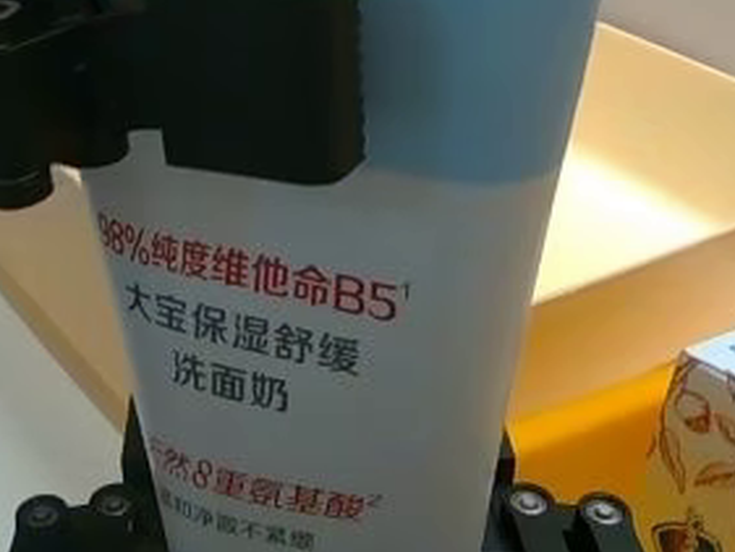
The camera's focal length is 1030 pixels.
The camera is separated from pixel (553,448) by 26.5 centimetres.
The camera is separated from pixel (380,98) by 9.8 centimetres.
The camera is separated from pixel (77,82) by 9.5 centimetres.
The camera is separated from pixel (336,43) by 8.7 centimetres.
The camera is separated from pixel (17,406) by 34.0 centimetres.
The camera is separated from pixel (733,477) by 24.6 centimetres.
